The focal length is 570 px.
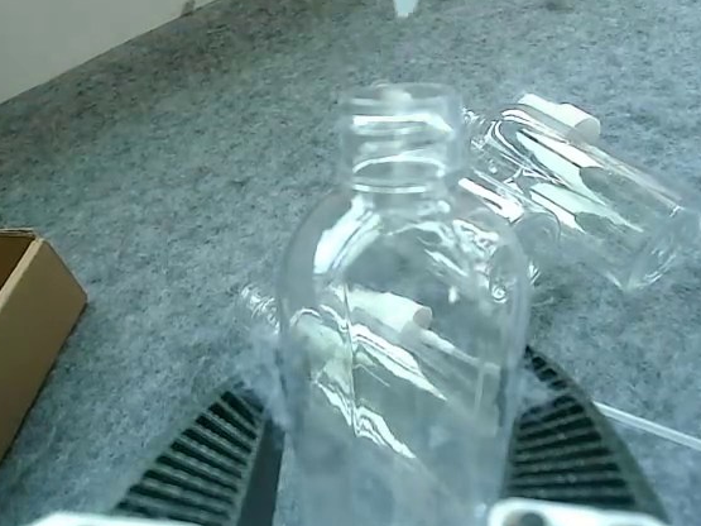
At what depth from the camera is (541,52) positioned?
33.4 centimetres

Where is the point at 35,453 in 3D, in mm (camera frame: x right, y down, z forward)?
(-118, 71, 210)

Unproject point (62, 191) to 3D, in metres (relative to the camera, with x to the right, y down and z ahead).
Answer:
(-0.161, -0.040, 0.316)

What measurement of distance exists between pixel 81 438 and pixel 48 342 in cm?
4.5

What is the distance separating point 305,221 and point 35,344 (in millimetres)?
124

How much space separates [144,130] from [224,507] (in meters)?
0.300

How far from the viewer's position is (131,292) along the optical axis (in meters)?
0.257

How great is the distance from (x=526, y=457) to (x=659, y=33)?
31.8cm

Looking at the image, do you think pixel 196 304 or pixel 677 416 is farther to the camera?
pixel 196 304

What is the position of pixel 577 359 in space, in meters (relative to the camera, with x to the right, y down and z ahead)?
(0.081, 0.034, 0.205)

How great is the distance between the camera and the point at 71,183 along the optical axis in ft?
1.046

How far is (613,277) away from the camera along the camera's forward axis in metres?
0.226

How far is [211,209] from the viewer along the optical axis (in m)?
0.287

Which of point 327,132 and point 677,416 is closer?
point 677,416

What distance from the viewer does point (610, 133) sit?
280 mm

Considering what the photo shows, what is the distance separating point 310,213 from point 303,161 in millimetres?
44

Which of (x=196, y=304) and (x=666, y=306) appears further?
(x=196, y=304)

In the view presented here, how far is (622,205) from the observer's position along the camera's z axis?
24.9cm

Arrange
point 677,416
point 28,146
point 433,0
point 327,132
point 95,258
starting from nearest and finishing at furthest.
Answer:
point 677,416
point 95,258
point 327,132
point 28,146
point 433,0

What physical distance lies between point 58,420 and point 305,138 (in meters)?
0.184

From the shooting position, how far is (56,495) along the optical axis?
198mm

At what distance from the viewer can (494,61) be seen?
33.5 centimetres

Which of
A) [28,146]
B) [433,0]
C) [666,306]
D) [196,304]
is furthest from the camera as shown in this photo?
[433,0]
